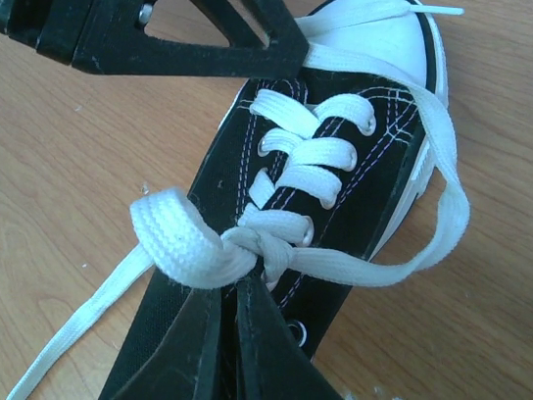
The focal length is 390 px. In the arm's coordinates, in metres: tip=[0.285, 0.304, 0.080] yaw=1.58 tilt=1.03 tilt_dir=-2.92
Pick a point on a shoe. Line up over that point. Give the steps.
Shoe: pixel (321, 157)
Spot straight below the gripper: (226, 300)
Error right in the image ≈ 0.026 m
Error up in the image ≈ 0.046 m
Image right, in the arm's axes = (cos(yaw), sin(yaw)) = (cos(1.58), sin(1.58)) = (-0.009, 1.000)
Image up, in the arm's axes = (-sin(yaw), cos(yaw)) = (-1.000, -0.009)
Move = error right · image right + error up · image up = 0.026 · (-0.009, 1.000) + 0.046 · (-1.000, -0.009) = (-0.046, 0.026) m
New position = tip + move = (0.285, 0.304) + (-0.046, 0.026) = (0.239, 0.330) m
Length of the move = √((-0.046)² + 0.026²) = 0.053 m
Lined up already (within 0.02 m)? 0.053 ≥ 0.02, so no
